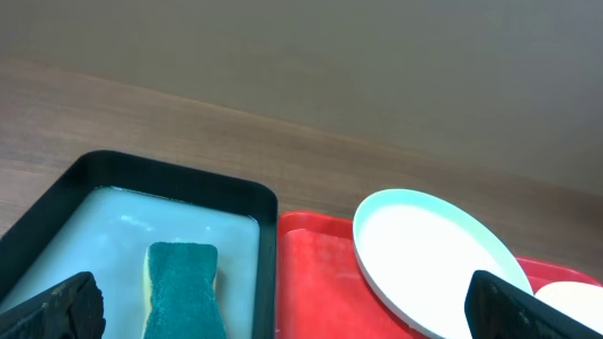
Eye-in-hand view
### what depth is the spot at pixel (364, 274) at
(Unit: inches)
13.3 in

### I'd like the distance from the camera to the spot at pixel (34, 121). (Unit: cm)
42.0 cm

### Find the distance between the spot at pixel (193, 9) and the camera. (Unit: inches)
20.7 in

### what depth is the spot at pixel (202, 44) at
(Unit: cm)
55.3 cm

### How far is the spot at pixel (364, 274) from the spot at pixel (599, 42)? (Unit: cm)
54.5 cm

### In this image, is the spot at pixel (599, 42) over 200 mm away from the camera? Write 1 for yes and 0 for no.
1

